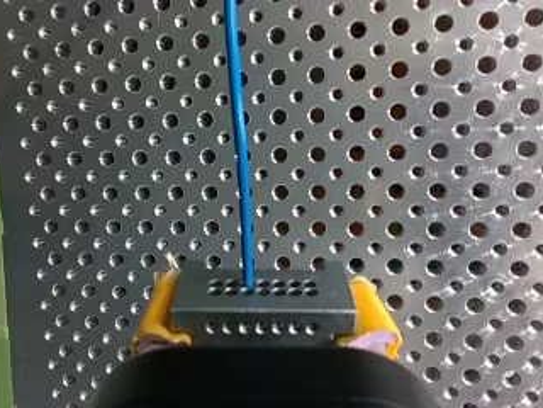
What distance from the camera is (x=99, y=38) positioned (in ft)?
0.919

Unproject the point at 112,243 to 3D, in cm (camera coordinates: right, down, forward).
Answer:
(-9.4, 2.4, 30.0)

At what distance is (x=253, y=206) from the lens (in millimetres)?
281

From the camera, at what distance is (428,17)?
25.0cm

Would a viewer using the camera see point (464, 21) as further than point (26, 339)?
No

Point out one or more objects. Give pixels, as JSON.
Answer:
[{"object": "blue cable", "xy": [238, 136]}, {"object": "grey connector", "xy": [262, 298]}]

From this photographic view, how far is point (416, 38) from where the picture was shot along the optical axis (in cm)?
25.3

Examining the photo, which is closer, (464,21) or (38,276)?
(464,21)

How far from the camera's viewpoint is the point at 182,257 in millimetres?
297

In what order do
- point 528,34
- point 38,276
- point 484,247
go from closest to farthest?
point 528,34 < point 484,247 < point 38,276

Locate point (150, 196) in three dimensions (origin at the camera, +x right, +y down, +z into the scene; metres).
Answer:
(-0.070, -0.004, 0.291)

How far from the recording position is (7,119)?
0.978ft

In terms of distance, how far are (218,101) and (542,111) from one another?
0.525 ft

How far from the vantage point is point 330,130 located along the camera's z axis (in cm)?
26.7

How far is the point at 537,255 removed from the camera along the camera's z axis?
26.1cm

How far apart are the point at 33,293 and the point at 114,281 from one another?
0.186 feet

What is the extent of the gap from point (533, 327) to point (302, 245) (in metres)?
0.126

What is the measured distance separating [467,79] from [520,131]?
0.118 ft
